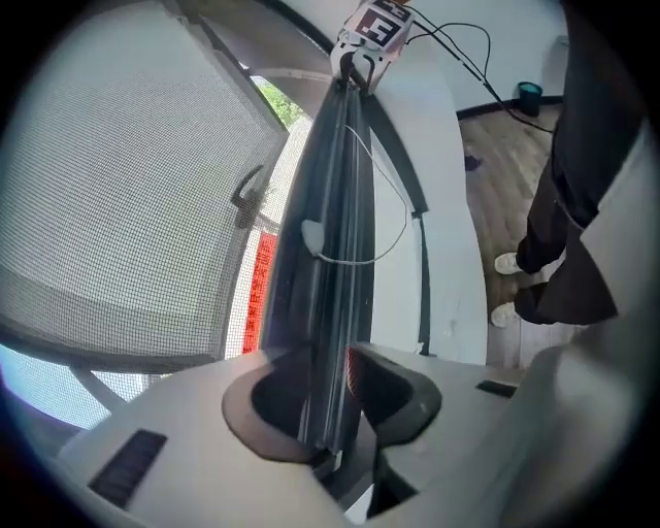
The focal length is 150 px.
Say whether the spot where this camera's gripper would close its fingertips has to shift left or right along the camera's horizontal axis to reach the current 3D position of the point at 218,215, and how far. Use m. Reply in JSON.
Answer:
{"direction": "left", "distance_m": 0.286}

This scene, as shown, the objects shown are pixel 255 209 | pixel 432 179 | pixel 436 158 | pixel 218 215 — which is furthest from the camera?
pixel 432 179

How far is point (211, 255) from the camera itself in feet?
1.038

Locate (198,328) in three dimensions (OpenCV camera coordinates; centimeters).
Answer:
(-29.6, 14.8, 27.1)

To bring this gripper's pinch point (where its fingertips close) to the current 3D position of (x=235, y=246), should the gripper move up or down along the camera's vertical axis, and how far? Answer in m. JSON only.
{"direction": "up", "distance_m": 0.092}

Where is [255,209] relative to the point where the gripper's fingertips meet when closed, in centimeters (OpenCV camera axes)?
(-21.6, -19.8, 28.2)

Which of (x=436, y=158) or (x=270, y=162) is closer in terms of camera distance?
(x=270, y=162)

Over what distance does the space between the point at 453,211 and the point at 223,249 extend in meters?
1.177

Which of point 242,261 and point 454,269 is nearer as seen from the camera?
point 242,261

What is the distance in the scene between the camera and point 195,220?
10.85 inches

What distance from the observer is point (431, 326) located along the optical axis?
2.350 feet

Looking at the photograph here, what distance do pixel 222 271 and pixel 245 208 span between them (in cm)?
17.5

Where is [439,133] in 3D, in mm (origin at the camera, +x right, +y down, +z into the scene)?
(453, -538, 456)

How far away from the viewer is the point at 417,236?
2.949 feet

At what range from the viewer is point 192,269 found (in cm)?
27.3

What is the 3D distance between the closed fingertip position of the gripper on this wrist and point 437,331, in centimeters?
86.2

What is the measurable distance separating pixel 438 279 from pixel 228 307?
95.3cm

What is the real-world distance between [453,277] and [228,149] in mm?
1109

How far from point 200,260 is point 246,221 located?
15.2 centimetres

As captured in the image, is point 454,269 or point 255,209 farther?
point 454,269

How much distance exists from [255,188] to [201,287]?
30.0 centimetres

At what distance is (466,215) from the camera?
759mm

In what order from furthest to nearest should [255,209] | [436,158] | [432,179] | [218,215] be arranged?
[432,179], [436,158], [255,209], [218,215]

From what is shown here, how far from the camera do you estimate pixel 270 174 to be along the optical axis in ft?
1.432

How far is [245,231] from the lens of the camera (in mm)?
368

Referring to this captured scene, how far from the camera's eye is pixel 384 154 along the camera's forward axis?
1.941ft

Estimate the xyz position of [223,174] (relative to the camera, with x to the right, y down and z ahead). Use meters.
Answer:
(-0.281, -0.230, 0.328)
